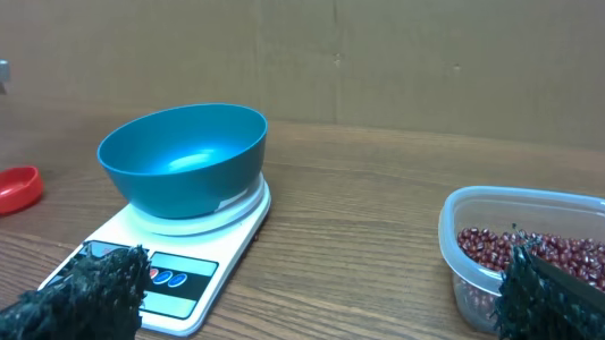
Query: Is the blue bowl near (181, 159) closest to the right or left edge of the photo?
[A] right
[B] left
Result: [B]
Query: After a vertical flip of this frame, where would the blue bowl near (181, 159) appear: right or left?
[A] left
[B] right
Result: [A]
